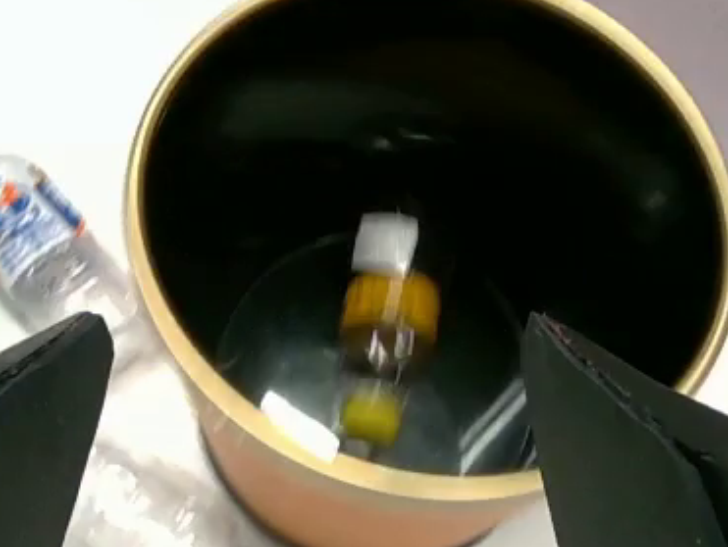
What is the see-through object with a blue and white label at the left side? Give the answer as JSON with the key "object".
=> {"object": "plastic bottle"}
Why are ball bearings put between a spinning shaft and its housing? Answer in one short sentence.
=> They reduce friction by letting the shaft roll smoothly instead of rubbing against the housing.
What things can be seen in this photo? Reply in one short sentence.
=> The photo shows a round pot with a dark inside, a small blurry bottle-like item in it, a clear plastic bottle on the left, and two dark gripper jaws.
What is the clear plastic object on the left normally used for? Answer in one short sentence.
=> It is normally used to hold a drink or another liquid.
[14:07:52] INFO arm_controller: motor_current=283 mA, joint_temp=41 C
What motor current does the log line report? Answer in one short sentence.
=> The log line reports a motor current of 283 mA.
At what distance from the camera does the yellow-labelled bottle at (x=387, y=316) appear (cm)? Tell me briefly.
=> The z-distance from the camera to the yellow-labelled bottle at (x=387, y=316) is 42.3 cm.
